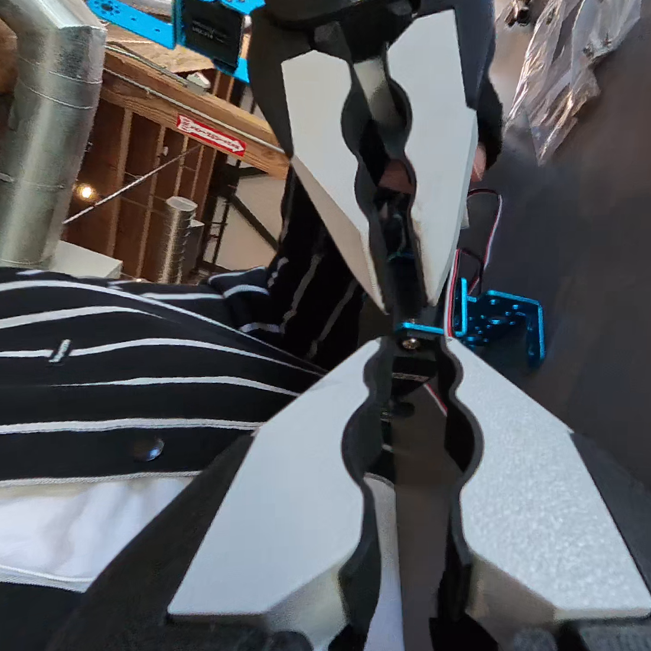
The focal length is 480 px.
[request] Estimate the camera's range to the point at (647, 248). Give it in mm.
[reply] 131 millimetres
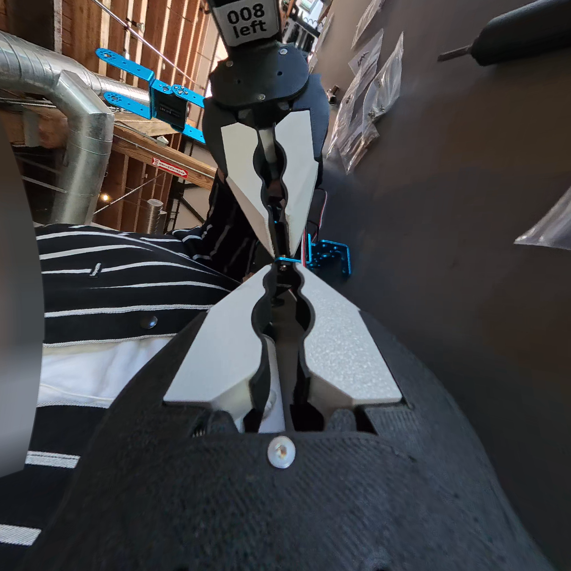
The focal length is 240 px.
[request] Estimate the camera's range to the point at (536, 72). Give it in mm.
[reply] 96 millimetres
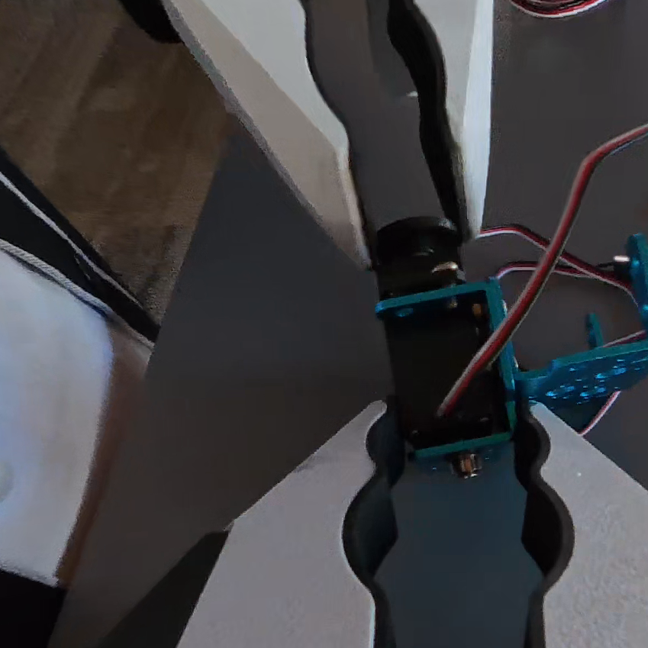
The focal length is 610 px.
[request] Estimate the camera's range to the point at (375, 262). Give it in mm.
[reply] 147 millimetres
